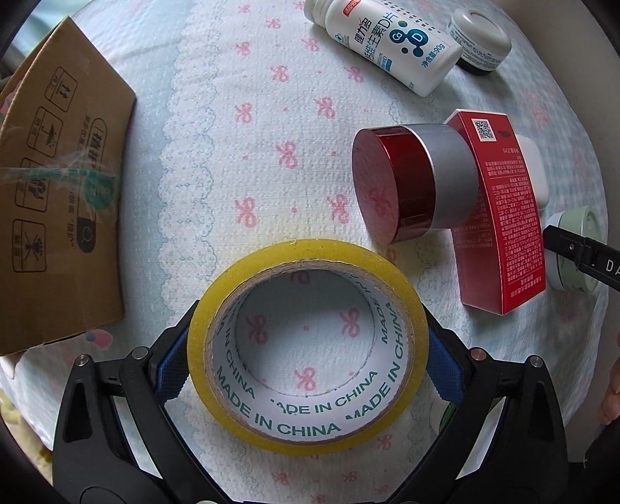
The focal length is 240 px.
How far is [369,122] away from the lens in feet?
0.430

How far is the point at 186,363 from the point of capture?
3.18 inches

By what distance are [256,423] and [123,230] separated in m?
0.137

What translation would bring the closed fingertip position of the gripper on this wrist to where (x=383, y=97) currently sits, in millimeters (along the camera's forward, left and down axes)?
(2, -48, -127)

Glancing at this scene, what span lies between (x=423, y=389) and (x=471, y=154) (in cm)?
13.9

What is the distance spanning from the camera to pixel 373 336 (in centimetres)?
11.9

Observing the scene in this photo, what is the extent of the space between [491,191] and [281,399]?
151mm

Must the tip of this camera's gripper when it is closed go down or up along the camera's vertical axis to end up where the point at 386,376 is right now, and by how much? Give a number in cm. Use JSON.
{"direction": "down", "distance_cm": 3.0}

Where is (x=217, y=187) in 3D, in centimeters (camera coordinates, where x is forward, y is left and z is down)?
(12.4, 5.2, -2.8)

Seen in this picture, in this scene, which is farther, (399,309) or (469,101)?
(469,101)

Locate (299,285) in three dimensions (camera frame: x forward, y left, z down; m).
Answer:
(0.119, 0.006, 0.024)

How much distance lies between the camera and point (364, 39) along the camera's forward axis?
104 millimetres

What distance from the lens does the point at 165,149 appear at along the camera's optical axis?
0.411ft

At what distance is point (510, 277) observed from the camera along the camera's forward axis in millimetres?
86

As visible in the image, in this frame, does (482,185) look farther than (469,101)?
No

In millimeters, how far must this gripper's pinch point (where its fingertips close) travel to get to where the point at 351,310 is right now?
24

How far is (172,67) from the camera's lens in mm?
127

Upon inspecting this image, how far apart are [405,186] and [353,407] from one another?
0.103 m

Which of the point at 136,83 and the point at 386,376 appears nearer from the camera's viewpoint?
the point at 386,376

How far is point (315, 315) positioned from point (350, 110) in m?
0.121

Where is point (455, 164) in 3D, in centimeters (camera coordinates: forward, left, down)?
(8.5, -6.2, -3.1)

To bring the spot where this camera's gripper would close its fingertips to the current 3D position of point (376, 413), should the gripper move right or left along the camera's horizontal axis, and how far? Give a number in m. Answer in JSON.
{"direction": "right", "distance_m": 0.029}

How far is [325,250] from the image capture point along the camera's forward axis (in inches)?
3.37

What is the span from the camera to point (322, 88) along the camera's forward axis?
0.131 metres

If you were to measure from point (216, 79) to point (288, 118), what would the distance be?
0.063 meters
